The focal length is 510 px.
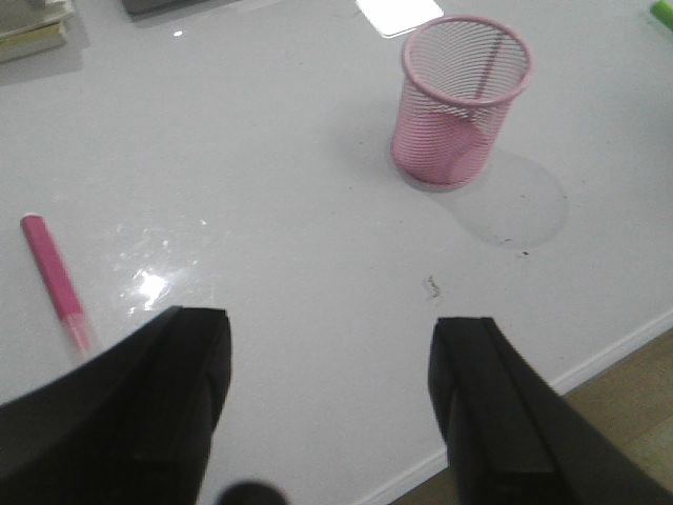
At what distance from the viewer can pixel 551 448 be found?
2.90 inches

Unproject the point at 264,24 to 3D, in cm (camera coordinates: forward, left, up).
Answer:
(52.3, 7.4, 20.6)

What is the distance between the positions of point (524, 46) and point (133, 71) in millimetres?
346

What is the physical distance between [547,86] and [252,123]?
0.893 feet

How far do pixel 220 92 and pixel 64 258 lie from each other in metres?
0.197

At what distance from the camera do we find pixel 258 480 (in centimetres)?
30.7

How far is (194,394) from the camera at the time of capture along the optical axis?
8.6 cm

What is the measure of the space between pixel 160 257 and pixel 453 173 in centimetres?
23.1

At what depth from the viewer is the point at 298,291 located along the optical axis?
1.214 feet

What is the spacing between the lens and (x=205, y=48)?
19.85 inches

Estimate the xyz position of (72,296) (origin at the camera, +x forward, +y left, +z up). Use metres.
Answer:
(0.357, 0.183, -0.046)

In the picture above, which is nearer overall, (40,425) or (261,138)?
(40,425)

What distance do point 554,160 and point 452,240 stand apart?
122 millimetres

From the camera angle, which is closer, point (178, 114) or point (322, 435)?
point (322, 435)

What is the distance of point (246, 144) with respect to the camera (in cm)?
44.1

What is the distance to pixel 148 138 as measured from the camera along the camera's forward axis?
1.457ft

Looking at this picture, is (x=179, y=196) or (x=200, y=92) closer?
(x=179, y=196)

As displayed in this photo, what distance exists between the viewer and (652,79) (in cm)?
48.6

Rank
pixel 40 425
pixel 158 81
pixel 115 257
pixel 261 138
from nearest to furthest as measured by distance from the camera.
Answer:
pixel 40 425 → pixel 115 257 → pixel 261 138 → pixel 158 81

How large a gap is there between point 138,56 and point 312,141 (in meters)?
0.199

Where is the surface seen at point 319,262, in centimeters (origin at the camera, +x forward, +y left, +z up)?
(38.2, 1.4, -2.5)

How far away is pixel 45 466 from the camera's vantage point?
64 mm

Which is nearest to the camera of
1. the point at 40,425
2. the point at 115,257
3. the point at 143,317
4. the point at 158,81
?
the point at 40,425
